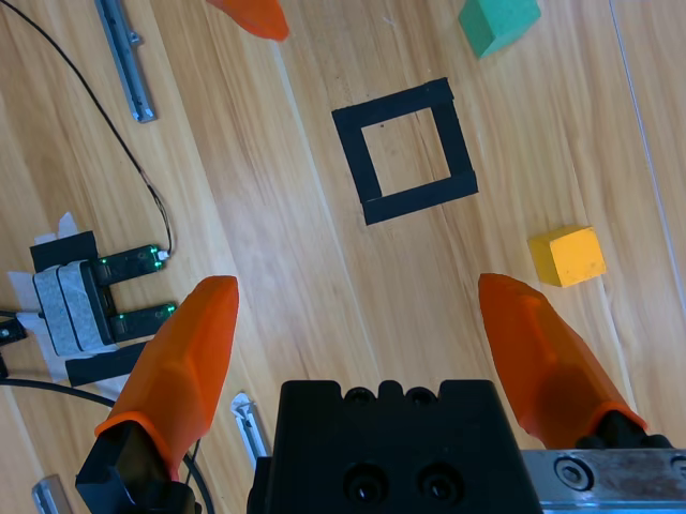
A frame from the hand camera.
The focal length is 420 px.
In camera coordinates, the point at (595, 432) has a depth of nine centimetres.
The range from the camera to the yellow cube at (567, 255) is thirty-three centimetres.
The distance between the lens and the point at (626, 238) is thirty-seven centimetres.
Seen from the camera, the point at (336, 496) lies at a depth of six centimetres.
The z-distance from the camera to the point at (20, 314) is thirty-six centimetres.
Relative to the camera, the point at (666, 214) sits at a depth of thirty-seven centimetres.
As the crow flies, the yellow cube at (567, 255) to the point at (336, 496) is thirty-three centimetres.
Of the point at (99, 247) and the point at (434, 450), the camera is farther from the point at (99, 247).
